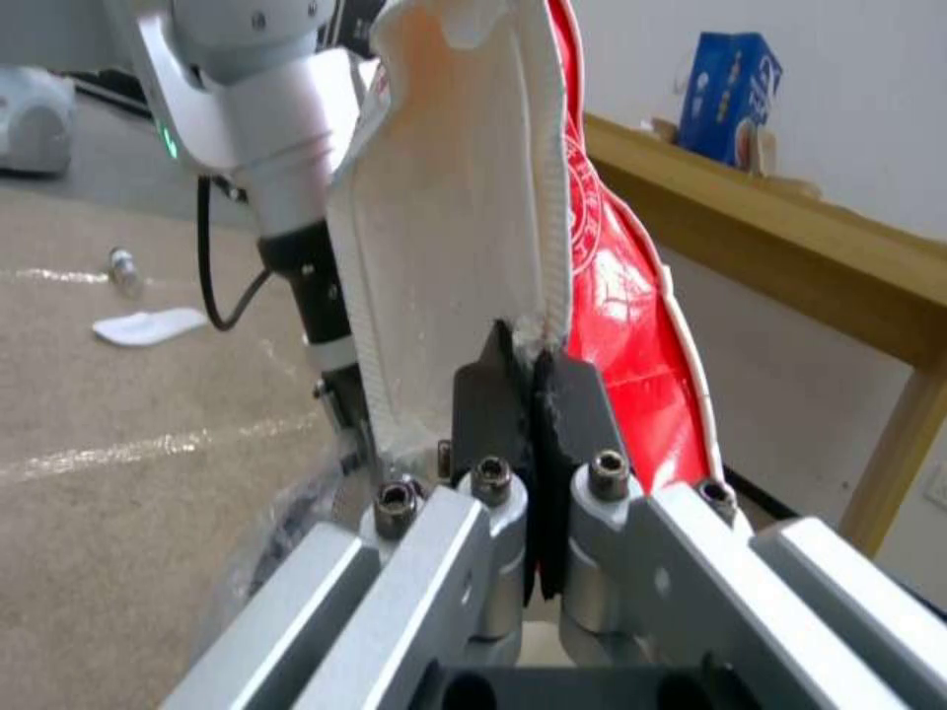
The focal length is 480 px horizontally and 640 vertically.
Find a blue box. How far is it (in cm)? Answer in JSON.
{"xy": [738, 72], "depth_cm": 118.8}
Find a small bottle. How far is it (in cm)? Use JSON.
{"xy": [123, 272], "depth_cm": 111.1}
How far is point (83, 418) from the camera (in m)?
0.776
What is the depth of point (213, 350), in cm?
106.1
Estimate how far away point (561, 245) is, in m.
0.122
